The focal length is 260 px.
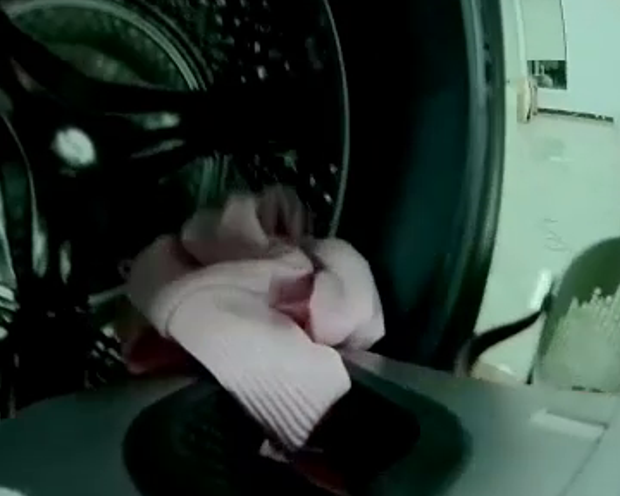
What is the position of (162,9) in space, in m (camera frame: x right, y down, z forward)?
(-0.237, -0.387, 0.282)

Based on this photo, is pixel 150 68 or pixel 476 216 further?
pixel 150 68

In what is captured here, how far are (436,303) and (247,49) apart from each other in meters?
0.38

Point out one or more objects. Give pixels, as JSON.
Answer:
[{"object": "soft pink garment", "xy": [260, 300]}]

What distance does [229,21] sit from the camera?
26.6cm

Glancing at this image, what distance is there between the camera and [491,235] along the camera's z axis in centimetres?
18.9

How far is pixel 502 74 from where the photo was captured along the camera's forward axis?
0.14m

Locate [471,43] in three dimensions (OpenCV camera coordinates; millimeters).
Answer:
(84, -101, 98)

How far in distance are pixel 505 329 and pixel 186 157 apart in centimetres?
50.3

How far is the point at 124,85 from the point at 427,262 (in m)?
0.47

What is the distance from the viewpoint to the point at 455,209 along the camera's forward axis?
0.13m

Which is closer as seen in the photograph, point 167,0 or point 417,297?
point 417,297

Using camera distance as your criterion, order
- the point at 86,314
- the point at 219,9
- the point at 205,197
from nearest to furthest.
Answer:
the point at 219,9 < the point at 86,314 < the point at 205,197

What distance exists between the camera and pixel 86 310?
0.33m

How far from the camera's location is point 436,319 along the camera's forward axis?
0.14 metres

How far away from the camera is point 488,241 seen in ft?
0.61

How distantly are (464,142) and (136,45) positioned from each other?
0.50m

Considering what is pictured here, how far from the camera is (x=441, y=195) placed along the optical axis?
0.14 meters
